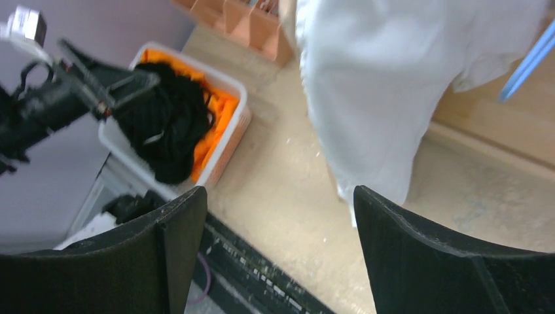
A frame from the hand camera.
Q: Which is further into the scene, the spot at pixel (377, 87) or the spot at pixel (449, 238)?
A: the spot at pixel (377, 87)
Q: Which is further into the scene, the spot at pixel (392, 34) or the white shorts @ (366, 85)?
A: the white shorts @ (366, 85)
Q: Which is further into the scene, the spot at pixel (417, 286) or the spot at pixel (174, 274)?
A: the spot at pixel (174, 274)
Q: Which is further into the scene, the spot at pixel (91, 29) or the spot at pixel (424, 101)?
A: the spot at pixel (91, 29)
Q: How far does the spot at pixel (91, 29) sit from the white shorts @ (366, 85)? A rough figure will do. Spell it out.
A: sixty-eight centimetres
